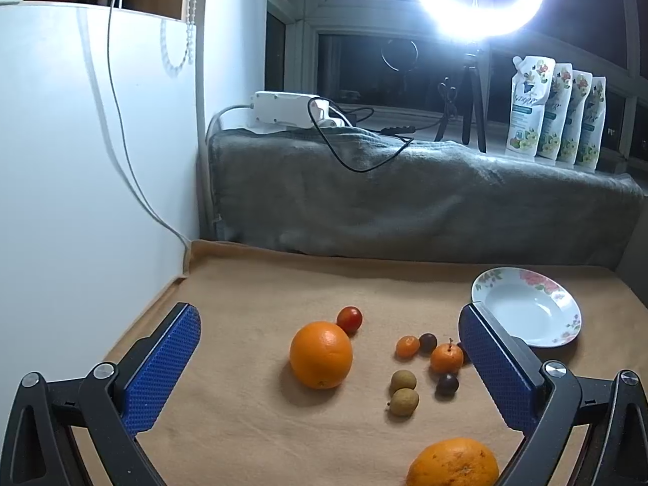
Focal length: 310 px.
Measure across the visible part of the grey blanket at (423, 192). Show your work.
Real size ≈ 18.0 cm
Edge pixels: (418, 260), (428, 142)
Apparent size = sqrt((428 - 418)^2 + (260 - 142)^2) = 118 px
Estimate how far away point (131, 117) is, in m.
0.290
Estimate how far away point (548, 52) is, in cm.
89.7
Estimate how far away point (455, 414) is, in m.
0.240
